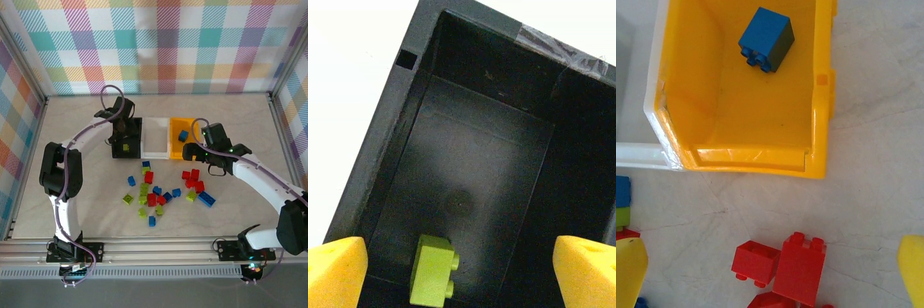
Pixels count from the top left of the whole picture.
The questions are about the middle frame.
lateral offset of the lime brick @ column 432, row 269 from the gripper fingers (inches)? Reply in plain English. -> Compared with the fingertips, the lime brick @ column 432, row 269 sits off to the side by 0.6 inches left.
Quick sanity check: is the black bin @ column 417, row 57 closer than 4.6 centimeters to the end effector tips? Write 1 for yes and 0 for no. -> 0
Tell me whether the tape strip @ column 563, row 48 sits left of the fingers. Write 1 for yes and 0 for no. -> 0
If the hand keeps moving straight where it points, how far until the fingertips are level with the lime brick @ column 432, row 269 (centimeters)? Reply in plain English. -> Along the gripper's pointing direction, the lime brick @ column 432, row 269 lies ahead of the fingertips by 3.1 centimeters.
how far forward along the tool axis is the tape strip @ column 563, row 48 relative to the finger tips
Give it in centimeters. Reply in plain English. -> Along the gripper's pointing direction, the tape strip @ column 563, row 48 lies ahead of the fingertips by 4.9 centimeters.
